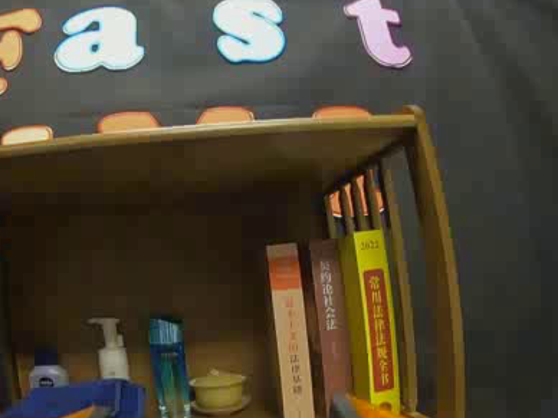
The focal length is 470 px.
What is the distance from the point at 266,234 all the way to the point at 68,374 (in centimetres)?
43.5

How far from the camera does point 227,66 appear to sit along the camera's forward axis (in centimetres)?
140.5

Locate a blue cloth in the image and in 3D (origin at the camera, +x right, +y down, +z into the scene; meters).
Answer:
[76,398], at (-0.249, 0.278, 0.512)

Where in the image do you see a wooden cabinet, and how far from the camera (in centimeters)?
(168,292), 75.0 centimeters

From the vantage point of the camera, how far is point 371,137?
1.720 ft

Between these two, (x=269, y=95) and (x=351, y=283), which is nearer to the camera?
(x=351, y=283)

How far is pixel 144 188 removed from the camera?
2.023 ft

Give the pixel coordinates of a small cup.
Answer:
[219, 391]

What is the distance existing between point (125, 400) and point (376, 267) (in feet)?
1.23

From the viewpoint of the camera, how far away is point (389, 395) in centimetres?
53.2

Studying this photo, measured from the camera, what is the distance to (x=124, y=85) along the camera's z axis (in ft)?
4.24

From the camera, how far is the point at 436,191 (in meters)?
0.47

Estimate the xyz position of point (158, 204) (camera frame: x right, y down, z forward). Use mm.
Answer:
(-188, -8, 723)

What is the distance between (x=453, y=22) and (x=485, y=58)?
8.70 inches

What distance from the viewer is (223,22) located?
1.47m

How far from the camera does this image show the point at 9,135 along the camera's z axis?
1.15 meters

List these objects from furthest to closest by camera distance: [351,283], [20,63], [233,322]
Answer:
[20,63], [233,322], [351,283]

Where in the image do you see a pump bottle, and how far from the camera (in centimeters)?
(110,349), 66.6 centimeters

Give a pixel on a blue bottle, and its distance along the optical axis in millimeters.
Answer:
(168, 367), 664 millimeters

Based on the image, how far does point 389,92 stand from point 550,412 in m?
1.29

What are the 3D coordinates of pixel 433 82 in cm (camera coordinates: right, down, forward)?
(55.4, -50.6, 154.6)

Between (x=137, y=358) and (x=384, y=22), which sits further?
(x=384, y=22)
